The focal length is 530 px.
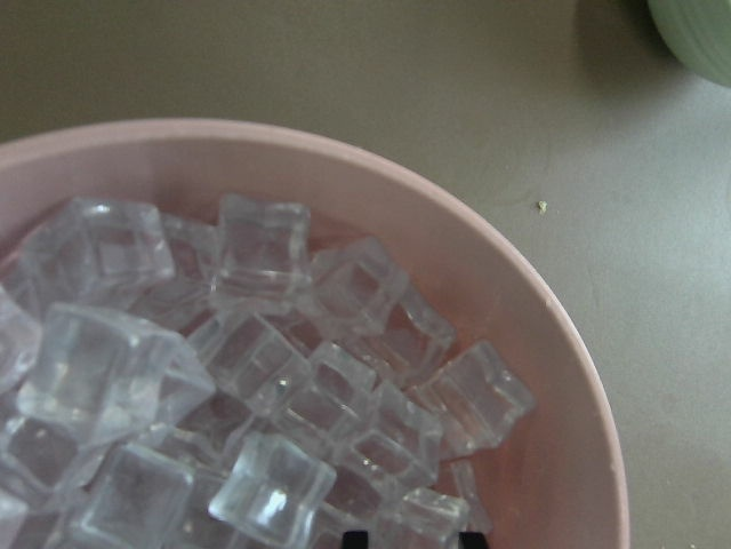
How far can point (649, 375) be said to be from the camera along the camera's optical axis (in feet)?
0.915

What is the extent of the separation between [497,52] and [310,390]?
0.592 ft

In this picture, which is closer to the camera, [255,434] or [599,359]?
[255,434]

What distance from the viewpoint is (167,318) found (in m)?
0.136

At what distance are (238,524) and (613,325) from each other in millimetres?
210

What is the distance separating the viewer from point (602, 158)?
0.876ft

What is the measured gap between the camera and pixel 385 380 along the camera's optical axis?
0.519ft

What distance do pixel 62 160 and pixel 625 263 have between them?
26.0 cm

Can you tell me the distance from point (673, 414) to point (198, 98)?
283 millimetres

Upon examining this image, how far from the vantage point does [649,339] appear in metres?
0.279

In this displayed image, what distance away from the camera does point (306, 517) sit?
0.464 feet

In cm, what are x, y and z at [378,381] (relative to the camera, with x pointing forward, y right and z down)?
(15.9, 0.4, 3.3)

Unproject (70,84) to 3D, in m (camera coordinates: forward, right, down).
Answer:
(0.177, -0.100, -0.063)

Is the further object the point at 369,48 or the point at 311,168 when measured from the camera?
the point at 369,48

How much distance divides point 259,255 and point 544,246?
0.163m

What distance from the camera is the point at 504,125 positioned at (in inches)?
9.61

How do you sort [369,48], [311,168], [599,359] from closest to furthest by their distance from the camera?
[311,168]
[369,48]
[599,359]

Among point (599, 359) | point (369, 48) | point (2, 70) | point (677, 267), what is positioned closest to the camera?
point (2, 70)

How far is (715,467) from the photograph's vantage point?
0.980ft

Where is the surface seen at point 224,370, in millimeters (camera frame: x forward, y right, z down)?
(141, -38, 26)

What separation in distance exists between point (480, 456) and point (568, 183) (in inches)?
5.79

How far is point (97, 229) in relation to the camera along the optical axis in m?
0.117

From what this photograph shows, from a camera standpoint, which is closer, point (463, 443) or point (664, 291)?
point (463, 443)
